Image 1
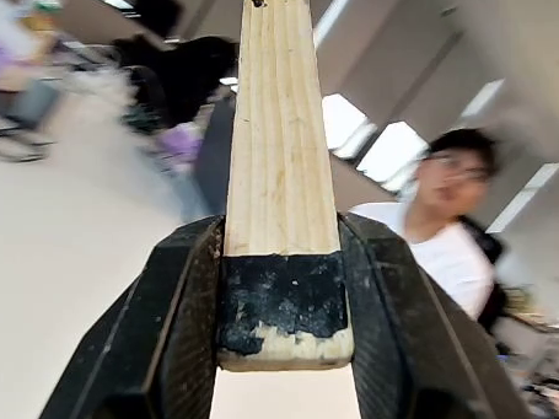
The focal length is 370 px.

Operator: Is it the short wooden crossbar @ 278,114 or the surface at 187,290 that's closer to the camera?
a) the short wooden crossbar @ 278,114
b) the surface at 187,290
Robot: b
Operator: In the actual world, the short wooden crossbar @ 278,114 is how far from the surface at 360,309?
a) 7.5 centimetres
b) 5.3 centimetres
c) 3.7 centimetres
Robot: a
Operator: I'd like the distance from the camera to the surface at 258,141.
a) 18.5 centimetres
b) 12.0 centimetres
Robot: b
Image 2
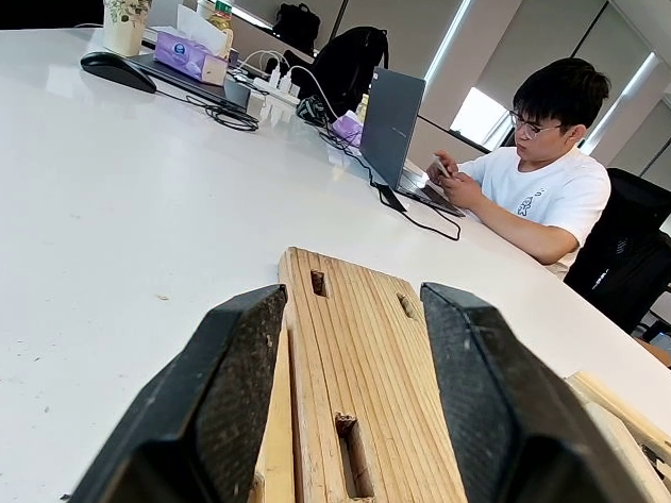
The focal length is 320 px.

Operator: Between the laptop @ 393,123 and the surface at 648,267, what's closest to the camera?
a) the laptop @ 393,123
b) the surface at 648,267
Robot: a
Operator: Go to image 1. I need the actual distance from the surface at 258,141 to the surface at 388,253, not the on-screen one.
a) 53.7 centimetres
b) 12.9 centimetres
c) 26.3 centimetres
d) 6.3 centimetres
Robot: d
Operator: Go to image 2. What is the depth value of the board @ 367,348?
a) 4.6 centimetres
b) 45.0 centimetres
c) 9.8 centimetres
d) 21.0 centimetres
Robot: d
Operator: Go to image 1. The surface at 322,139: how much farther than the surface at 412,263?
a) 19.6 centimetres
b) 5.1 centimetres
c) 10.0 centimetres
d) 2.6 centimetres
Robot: b
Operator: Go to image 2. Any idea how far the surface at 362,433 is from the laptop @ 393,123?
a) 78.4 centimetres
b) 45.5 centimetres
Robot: a
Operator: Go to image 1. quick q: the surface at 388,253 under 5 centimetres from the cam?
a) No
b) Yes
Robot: a
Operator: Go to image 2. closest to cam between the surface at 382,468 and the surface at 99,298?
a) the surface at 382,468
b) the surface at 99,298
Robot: a
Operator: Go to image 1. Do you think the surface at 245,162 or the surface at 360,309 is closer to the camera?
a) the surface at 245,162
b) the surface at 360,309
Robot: b
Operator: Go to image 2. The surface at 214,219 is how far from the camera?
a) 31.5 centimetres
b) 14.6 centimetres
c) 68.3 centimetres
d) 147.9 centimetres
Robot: a
